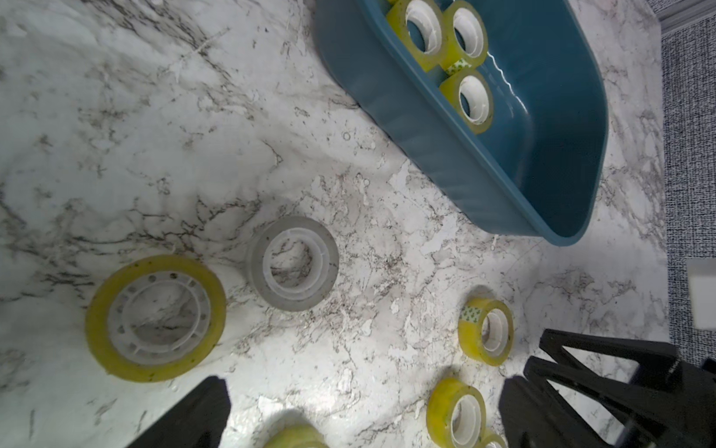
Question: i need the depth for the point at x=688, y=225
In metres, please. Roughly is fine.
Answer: 0.53 metres.

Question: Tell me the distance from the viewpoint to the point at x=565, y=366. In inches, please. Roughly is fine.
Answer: 8 inches.

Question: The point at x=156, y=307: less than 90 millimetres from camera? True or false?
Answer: False.

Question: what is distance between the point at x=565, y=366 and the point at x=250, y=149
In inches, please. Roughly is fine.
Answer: 9 inches.

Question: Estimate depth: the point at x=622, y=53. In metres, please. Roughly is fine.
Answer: 0.45 metres.

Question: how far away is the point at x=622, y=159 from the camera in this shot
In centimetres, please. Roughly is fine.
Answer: 42 centimetres.

